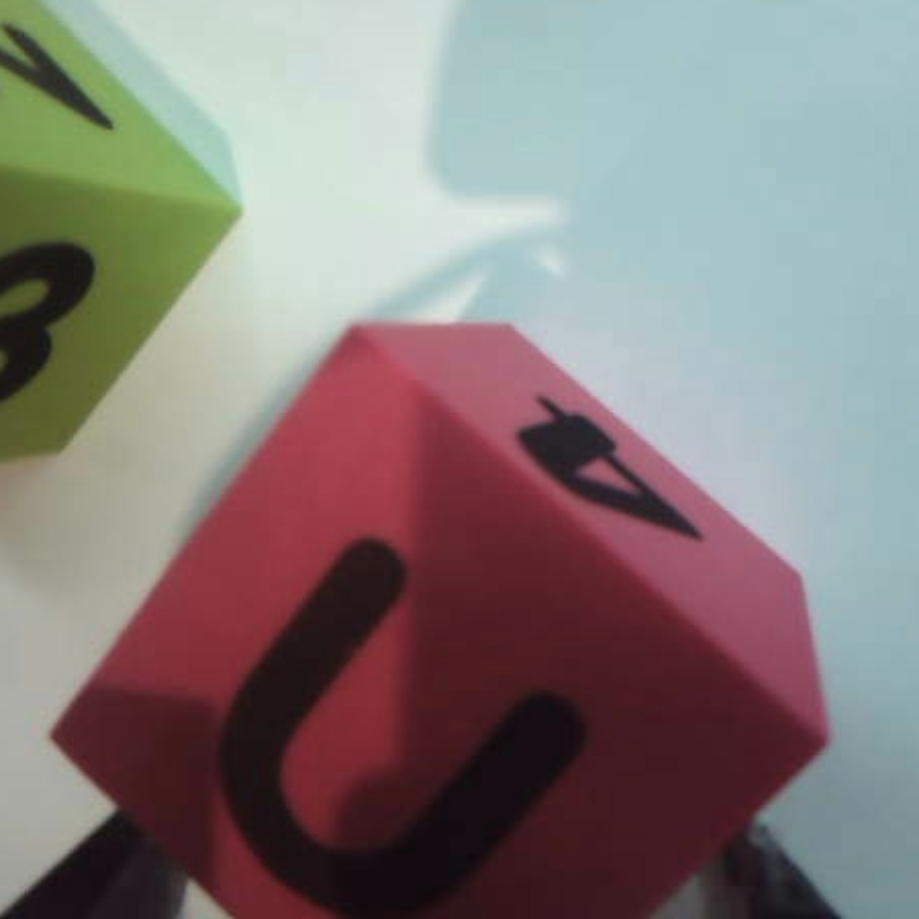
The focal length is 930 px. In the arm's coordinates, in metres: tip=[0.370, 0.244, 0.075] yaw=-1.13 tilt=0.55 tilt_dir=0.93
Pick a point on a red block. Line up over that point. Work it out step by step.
Red block: pixel (466, 664)
Where the gripper would land: (439, 787)
Offset right in the image ~ 0.009 m
Offset up in the image ~ 0.018 m
Image right, in the arm's axes = (cos(yaw), sin(yaw)) = (cos(-1.13), sin(-1.13)) = (0.427, -0.904)
Image up, in the arm's axes = (-sin(yaw), cos(yaw)) = (0.904, 0.427)
Move = offset right * image right + offset up * image up = 0.009 * (0.427, -0.904) + 0.018 * (0.904, 0.427) = (0.020, 0.000) m
New position = tip + move = (0.370, 0.244) + (0.020, 0.000) = (0.390, 0.244) m
Length of the move = sqrt(0.020**2 + 0.000**2) = 0.02000 m
Already lined up (within 0.02 m)? 0.02000 >= 0.02, so no
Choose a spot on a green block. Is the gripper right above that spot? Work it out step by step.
Green block: pixel (39, 223)
Where the gripper would land: (439, 787)
Offset right in the image ~ -0.051 m
Offset up in the image ~ 0.058 m
Image right, in the arm's axes = (cos(yaw), sin(yaw)) = (cos(-1.13), sin(-1.13)) = (0.427, -0.904)
Image up, in the arm's axes = (-sin(yaw), cos(yaw)) = (0.904, 0.427)
Move = offset right * image right + offset up * image up = -0.051 * (0.427, -0.904) + 0.058 * (0.904, 0.427) = (0.031, 0.071) m
New position = tip + move = (0.370, 0.244) + (0.031, 0.071) = (0.401, 0.315) m
Length of the move = sqrt(0.031**2 + 0.071**2) = 0.077 m
Lined up (within 0.02 m)? 0.077 >= 0.02, so no
